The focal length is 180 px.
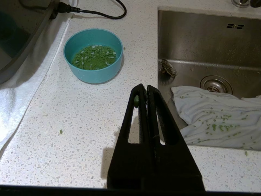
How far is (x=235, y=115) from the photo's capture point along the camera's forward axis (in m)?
0.50

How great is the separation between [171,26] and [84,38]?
0.899 ft

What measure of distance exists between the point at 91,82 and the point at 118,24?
0.18 meters

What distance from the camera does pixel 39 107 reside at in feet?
0.99

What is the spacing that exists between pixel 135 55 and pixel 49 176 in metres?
0.27

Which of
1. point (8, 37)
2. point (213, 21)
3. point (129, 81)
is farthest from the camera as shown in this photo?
point (213, 21)

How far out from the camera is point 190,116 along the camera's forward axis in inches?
19.38

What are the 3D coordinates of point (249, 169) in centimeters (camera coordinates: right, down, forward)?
(18.5, 11.2, 27.2)

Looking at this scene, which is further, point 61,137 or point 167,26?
point 167,26

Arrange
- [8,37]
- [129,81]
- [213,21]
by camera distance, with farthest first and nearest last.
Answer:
[213,21] > [129,81] > [8,37]

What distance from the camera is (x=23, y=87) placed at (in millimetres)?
304

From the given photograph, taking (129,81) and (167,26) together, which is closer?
(129,81)

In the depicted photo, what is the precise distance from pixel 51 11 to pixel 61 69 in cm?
11.8

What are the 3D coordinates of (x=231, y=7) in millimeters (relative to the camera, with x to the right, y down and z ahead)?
(278, -247, 480)

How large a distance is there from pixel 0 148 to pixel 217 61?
617 mm

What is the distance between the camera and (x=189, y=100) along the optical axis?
0.52 m

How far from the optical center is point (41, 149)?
0.868 ft

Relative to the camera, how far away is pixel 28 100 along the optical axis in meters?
0.30

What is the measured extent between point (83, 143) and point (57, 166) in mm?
49

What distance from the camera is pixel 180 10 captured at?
46.8 centimetres

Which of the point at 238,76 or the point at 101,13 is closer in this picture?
the point at 101,13

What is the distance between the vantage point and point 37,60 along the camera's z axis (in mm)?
339

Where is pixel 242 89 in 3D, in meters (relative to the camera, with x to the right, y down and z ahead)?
(0.355, -0.026, 0.558)
